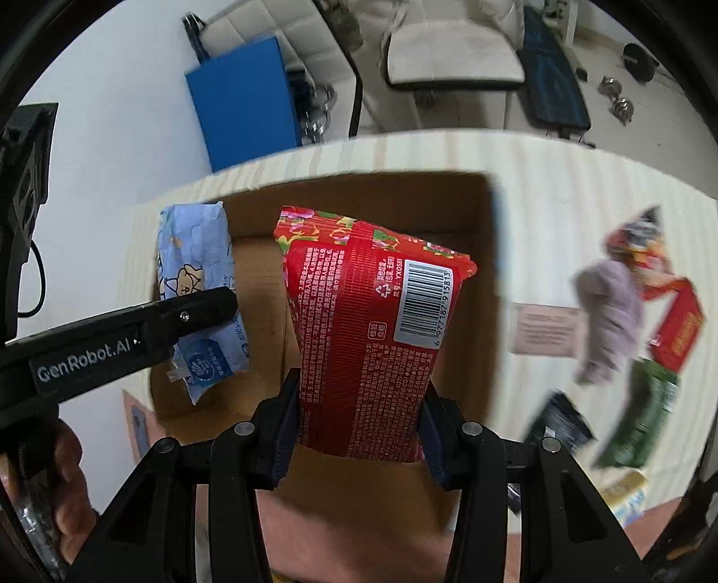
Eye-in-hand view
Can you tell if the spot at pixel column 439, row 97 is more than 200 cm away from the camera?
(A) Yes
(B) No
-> B
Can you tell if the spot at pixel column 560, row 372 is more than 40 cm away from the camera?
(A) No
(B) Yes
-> A
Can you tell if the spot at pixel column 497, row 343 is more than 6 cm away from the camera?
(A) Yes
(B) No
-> A
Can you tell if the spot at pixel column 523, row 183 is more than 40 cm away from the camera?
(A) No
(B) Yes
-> A
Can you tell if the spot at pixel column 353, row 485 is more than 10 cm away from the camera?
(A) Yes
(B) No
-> A
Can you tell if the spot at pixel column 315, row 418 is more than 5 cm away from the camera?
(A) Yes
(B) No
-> A
